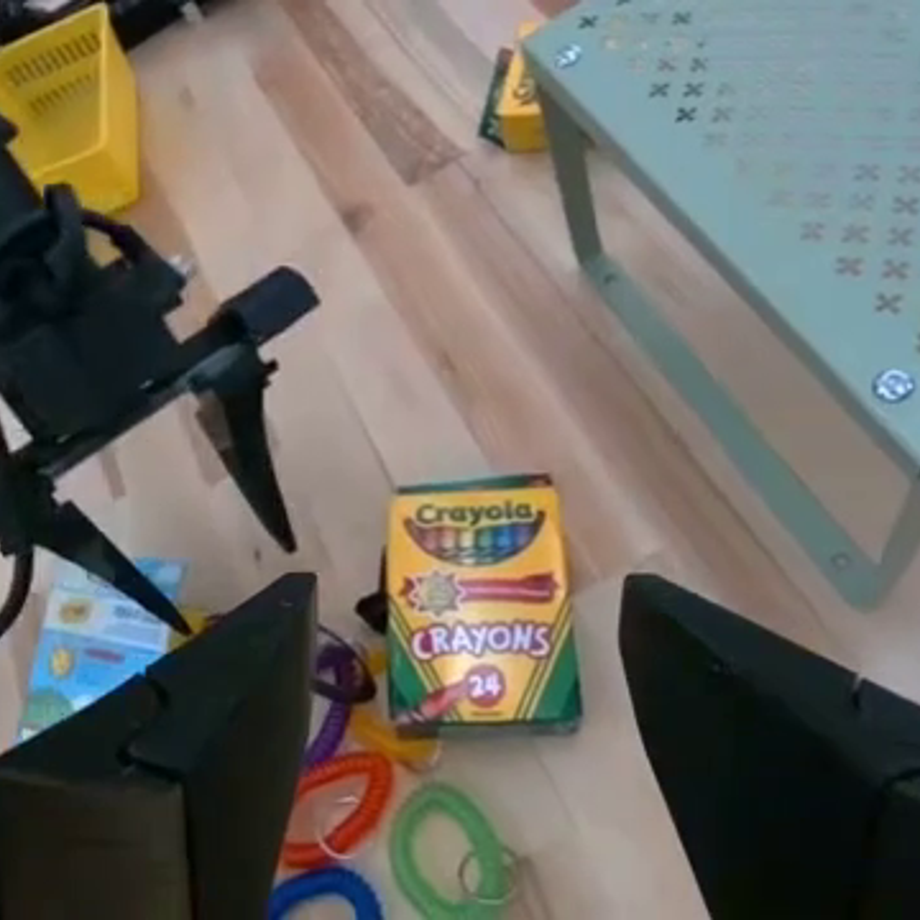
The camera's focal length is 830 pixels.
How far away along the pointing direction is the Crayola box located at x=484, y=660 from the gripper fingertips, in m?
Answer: 0.177m
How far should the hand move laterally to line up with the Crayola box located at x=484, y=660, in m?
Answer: Right by 0.024m
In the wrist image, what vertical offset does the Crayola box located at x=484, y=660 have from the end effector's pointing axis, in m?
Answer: Down by 0.127m
